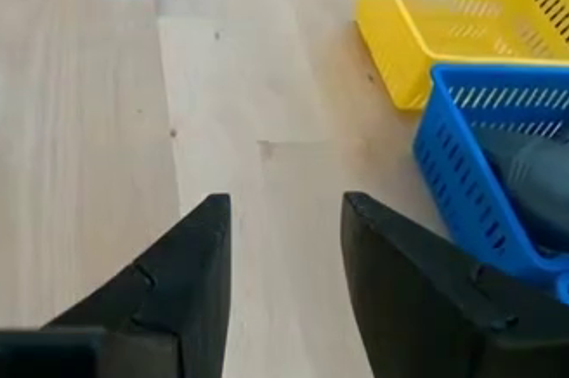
### Given the gripper's current pointing direction, how far ahead of the fingertips is the blue plastic bin seen at (526, 99)?
20.2 cm

### The gripper must shift which way to line up with the blue plastic bin seen at (526, 99), left or right?
right

### What is the depth value of the yellow bin seen at (529, 21)?
40.2 cm

